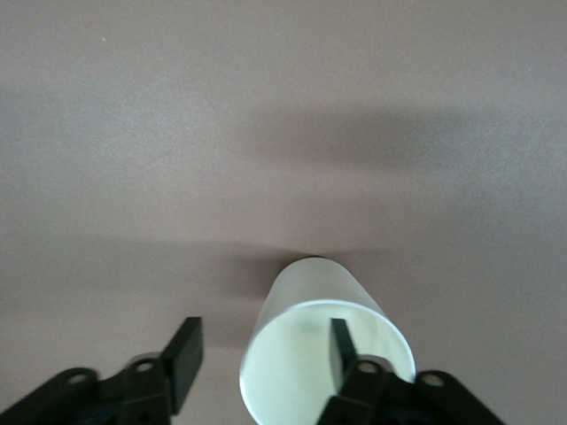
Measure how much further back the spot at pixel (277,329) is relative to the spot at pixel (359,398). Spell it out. thirteen centimetres
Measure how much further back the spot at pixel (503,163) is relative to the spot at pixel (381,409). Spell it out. eleven centimetres
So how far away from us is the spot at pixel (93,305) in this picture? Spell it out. twenty-three centimetres
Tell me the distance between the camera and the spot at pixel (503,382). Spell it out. twenty-four centimetres
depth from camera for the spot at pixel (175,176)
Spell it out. twenty-one centimetres
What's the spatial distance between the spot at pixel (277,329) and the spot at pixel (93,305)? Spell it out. thirteen centimetres
